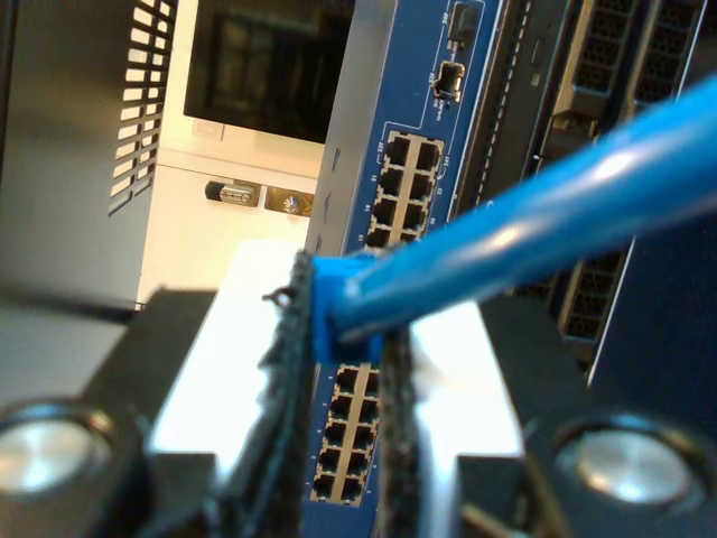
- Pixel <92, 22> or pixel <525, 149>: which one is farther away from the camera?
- pixel <92, 22>
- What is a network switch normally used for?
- It is used to connect computers and other devices together on a network.
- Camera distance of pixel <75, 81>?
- Its depth is about 14.4 inches.
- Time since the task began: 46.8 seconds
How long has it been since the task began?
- It has been 46.8 seconds since the task began.
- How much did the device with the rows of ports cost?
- Can't tell from the photo.
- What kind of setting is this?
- It looks like an equipment rack with electronic devices mounted in it.
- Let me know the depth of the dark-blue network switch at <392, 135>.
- Close to 11.9 inches.
